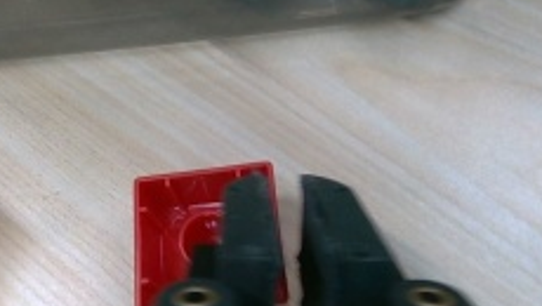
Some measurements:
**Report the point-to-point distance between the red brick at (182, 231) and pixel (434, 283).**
5.5 centimetres.

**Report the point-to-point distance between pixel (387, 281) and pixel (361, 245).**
0.6 centimetres.

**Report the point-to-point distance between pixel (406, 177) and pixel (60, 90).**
10.6 centimetres.

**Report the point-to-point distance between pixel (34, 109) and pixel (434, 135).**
11.8 centimetres.

